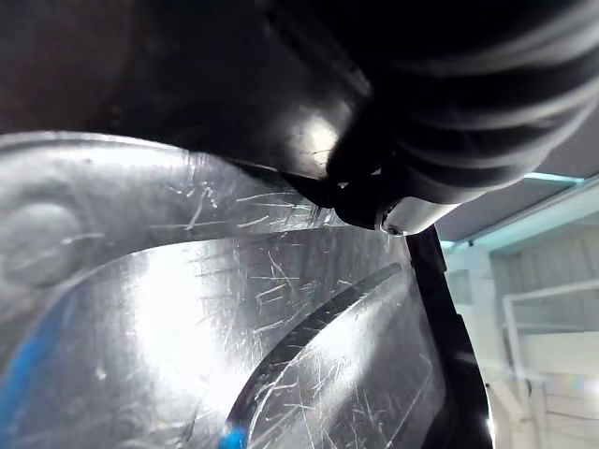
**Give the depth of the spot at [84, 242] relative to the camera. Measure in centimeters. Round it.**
7cm

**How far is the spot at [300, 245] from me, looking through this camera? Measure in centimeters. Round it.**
12cm

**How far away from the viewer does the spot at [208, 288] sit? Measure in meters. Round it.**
0.09m

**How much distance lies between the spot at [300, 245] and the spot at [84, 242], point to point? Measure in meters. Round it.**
0.07m

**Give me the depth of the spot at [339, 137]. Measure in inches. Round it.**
3in

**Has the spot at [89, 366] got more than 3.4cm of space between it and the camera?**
Yes

